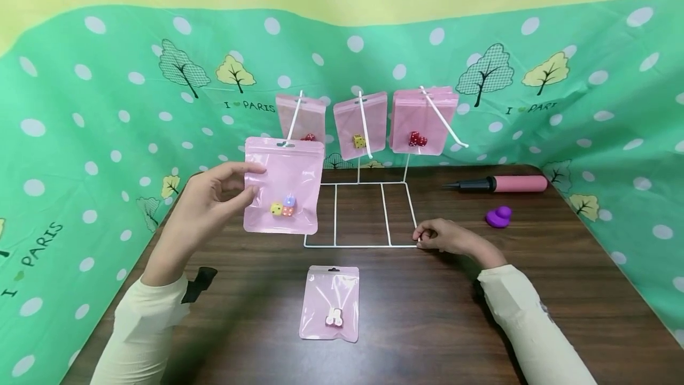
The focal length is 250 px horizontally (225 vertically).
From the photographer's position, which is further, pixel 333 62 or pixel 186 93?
pixel 186 93

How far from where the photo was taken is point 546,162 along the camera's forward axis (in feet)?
2.139

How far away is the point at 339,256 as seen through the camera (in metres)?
0.537

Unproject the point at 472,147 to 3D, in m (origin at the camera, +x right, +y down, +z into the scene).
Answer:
(0.334, -0.122, 0.599)

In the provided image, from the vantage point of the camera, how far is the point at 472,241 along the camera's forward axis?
1.397 feet

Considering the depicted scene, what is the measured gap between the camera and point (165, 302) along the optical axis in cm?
28.3

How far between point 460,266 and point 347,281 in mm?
235

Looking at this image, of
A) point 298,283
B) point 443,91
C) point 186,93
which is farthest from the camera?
point 186,93

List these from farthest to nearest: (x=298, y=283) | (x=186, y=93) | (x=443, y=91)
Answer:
(x=186, y=93) → (x=298, y=283) → (x=443, y=91)

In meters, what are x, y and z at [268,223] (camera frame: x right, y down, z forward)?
(-0.092, 0.047, 0.355)

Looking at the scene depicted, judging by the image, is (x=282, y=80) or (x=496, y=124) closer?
(x=282, y=80)

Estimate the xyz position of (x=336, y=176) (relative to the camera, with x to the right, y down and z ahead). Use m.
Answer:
(0.010, -0.052, 0.713)

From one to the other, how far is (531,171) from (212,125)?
0.844 metres

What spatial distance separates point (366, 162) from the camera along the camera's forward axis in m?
0.717

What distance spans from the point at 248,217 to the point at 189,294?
130mm

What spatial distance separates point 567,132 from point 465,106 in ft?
0.792

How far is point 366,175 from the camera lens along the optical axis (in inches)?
27.93

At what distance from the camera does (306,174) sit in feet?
1.152

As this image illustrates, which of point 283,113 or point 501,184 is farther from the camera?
point 501,184

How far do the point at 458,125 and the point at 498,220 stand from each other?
25.1 cm

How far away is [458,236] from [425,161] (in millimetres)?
303

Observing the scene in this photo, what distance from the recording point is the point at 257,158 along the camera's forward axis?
34.3 centimetres

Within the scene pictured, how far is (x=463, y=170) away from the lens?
695 mm
